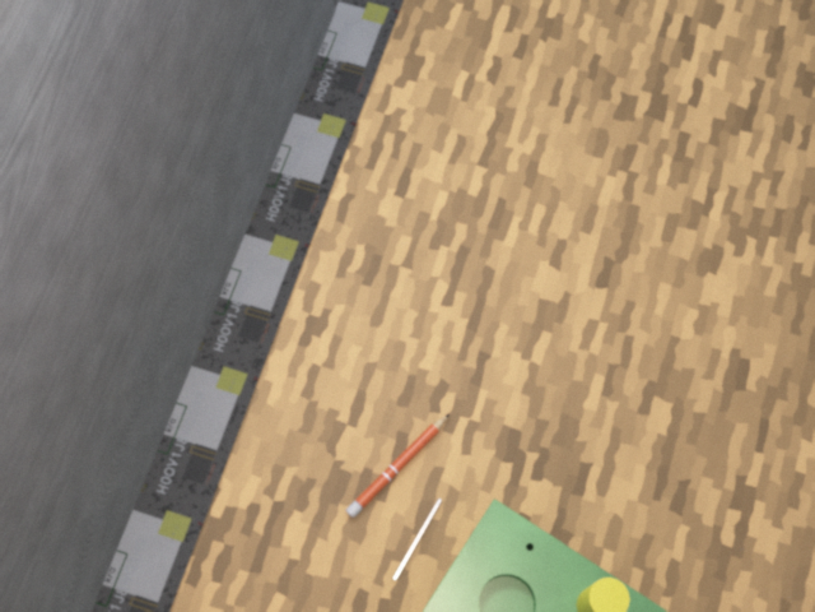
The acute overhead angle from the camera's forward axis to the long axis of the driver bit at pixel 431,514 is 32°.
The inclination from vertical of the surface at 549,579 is 90°.
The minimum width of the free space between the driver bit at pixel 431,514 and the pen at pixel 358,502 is 0.038 metres.
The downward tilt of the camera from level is 70°.
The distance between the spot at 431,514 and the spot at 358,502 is 0.060 metres.
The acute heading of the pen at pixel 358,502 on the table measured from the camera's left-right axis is 45°.
